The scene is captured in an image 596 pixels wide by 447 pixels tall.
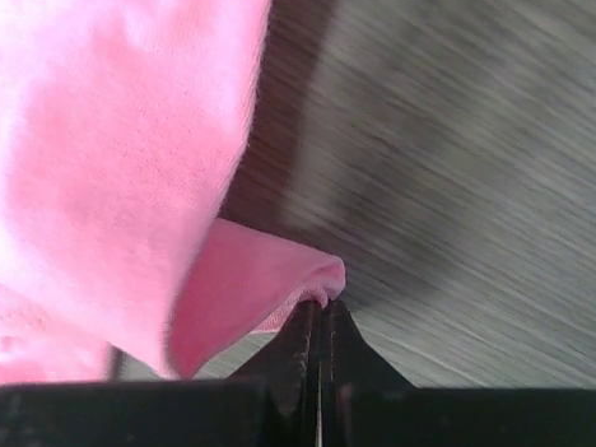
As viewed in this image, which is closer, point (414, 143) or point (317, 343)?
point (317, 343)

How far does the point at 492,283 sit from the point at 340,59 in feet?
0.247

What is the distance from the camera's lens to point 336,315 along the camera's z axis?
0.123 meters

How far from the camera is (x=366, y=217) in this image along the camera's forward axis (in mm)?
138

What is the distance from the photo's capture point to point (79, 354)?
0.532ft

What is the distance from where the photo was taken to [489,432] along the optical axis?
0.104ft

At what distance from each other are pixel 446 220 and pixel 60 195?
100 millimetres

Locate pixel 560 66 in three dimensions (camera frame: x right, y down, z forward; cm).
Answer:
(6.2, -3.7, 11.5)

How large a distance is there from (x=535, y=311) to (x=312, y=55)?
0.315 feet

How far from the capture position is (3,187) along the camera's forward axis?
12.8 centimetres

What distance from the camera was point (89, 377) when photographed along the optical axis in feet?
0.542

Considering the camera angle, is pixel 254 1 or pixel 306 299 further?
pixel 306 299

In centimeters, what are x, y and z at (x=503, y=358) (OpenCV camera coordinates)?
(6.4, 4.2, 15.0)

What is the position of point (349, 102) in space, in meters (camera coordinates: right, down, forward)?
(0.013, -0.030, 0.127)

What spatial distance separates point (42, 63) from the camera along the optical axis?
0.412 ft

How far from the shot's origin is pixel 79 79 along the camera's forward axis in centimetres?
12.5

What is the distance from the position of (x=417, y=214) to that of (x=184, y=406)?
11.0cm

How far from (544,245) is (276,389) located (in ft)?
0.303

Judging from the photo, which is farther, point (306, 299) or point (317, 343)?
point (306, 299)

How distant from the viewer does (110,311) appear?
5.29 inches
